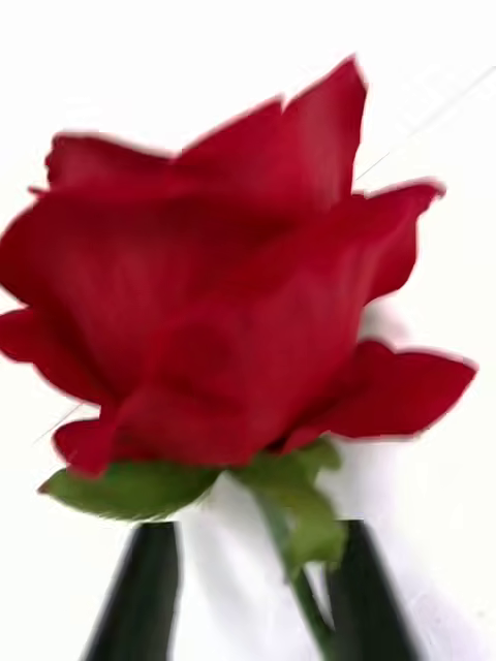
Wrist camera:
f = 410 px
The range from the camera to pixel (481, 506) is 4.2 inches.
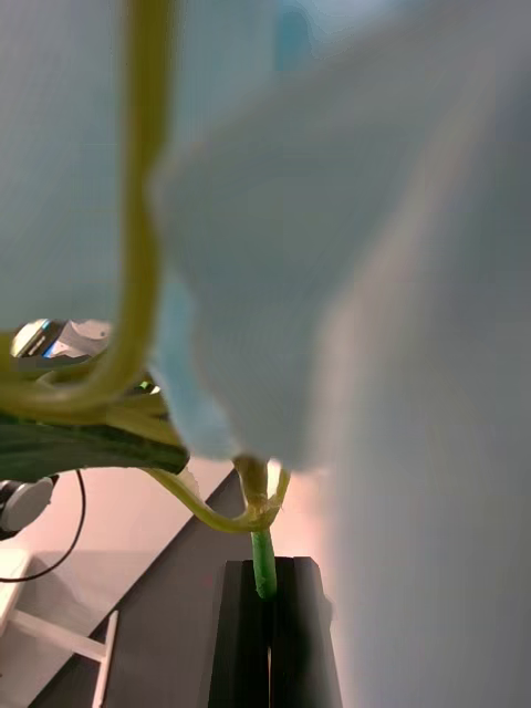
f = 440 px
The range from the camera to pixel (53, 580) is 105.7 inches.
